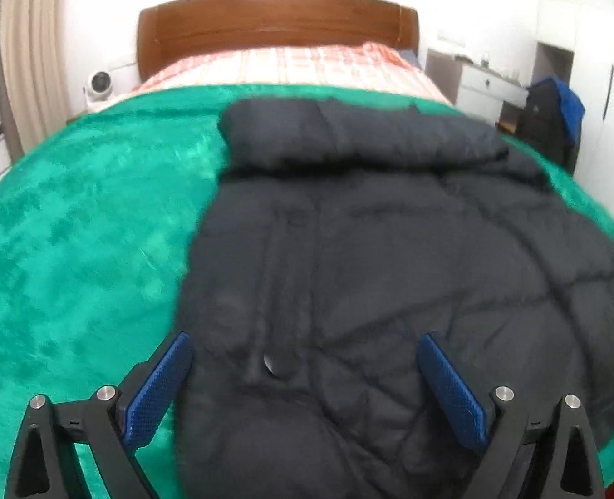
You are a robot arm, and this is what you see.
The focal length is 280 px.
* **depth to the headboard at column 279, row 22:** 1.299 m
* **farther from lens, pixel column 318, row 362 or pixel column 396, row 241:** Pixel column 396, row 241
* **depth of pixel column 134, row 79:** 1.415 m
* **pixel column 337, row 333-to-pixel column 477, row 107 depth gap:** 1.301 m
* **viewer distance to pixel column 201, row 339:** 0.134 m
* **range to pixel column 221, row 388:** 0.117 m
